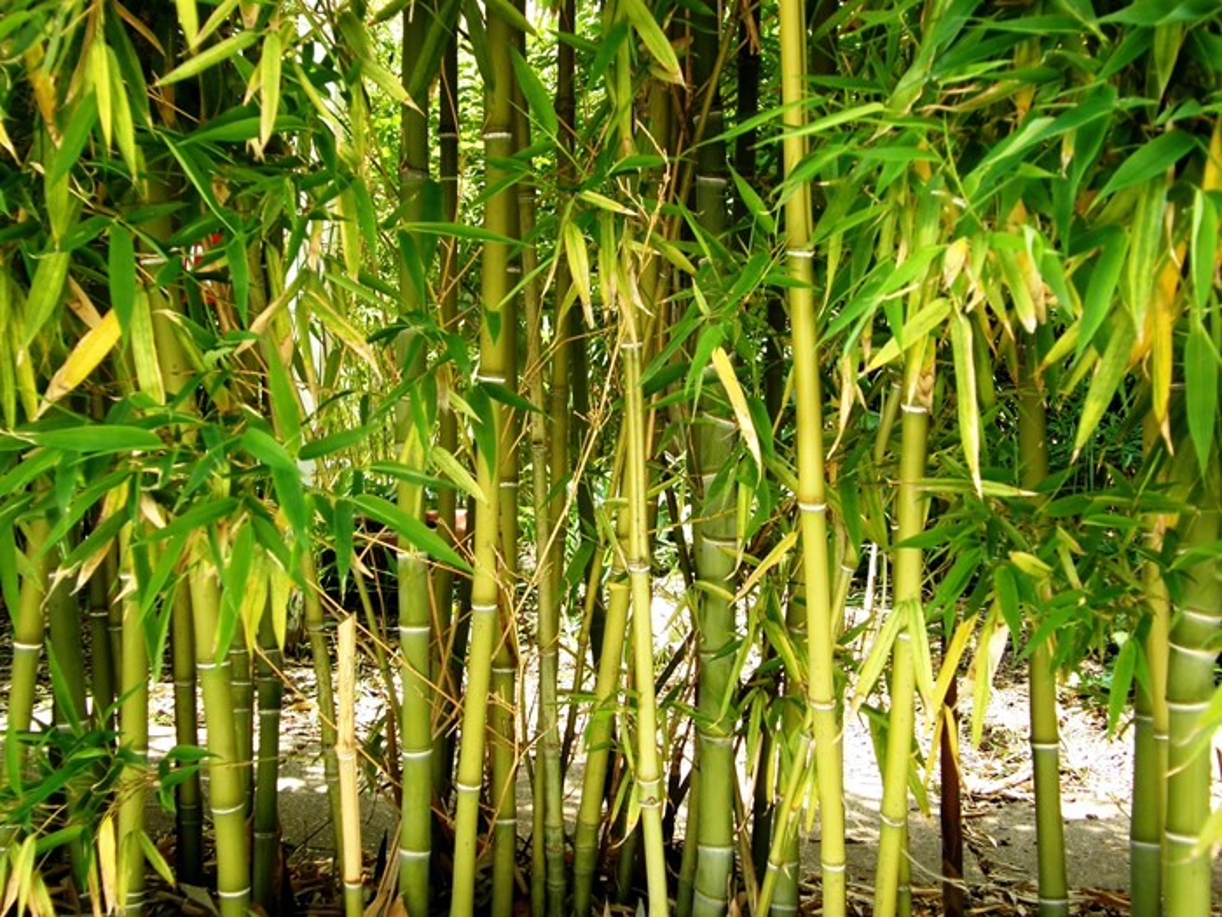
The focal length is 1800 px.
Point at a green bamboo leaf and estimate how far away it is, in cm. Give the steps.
Position in the image: (966, 392)
Endpoints: (957, 310), (978, 493)
Apparent size = √((978 - 957)² + (493 - 310)²) = 184 px
Physical size ≈ 13.7 cm
Depth = focal length · physical size / apparent size = 1800 · 13.7 / 184 = 134.0 cm
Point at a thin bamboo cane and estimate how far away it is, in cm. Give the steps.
Position in the image: (716, 533)
Endpoints: (709, 9), (716, 910)
Apparent size = √((716 - 709)² + (910 - 9)²) = 901 px
Physical size ≈ 84.3 cm
Depth = focal length · physical size / apparent size = 1800 · 84.3 / 901 = 168.4 cm
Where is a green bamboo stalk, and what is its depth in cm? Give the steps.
Position in the image: (409, 500)
Endpoints: (409, 4), (416, 912)
Apparent size = √((416 - 409)² + (912 - 4)²) = 908 px
Physical size ≈ 85.9 cm
Depth = focal length · physical size / apparent size = 1800 · 85.9 / 908 = 170.3 cm
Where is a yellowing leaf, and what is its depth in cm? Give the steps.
Position in the image: (737, 402)
Endpoints: (716, 348), (762, 470)
Apparent size = √((762 - 716)² + (470 - 348)²) = 130 px
Physical size ≈ 10.7 cm
Depth = focal length · physical size / apparent size = 1800 · 10.7 / 130 = 148.2 cm
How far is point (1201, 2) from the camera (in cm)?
119.2
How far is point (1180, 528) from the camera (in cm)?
147.7
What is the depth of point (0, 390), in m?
1.474
